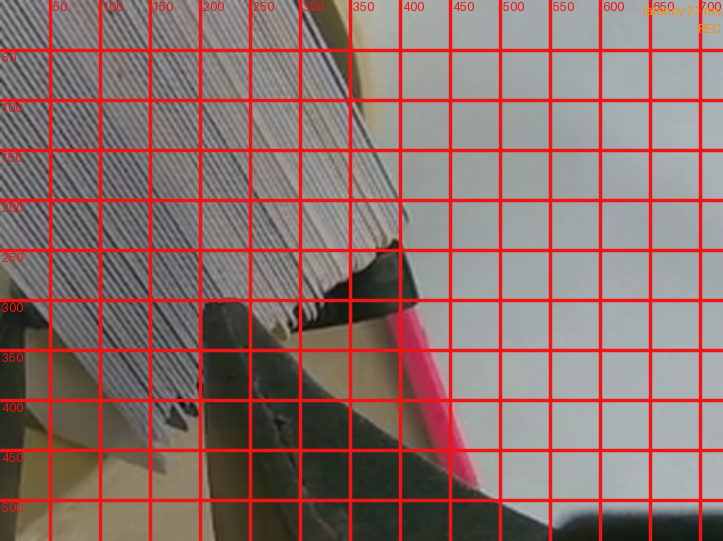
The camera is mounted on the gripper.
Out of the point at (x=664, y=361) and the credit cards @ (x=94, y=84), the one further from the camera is the point at (x=664, y=361).
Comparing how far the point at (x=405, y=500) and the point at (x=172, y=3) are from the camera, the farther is the point at (x=172, y=3).
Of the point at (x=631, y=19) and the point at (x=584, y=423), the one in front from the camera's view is the point at (x=631, y=19).
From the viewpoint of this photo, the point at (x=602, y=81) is 7.8 inches away.
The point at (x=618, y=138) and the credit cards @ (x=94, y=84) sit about 4.0 inches from each other.
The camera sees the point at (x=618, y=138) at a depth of 8.0 inches.
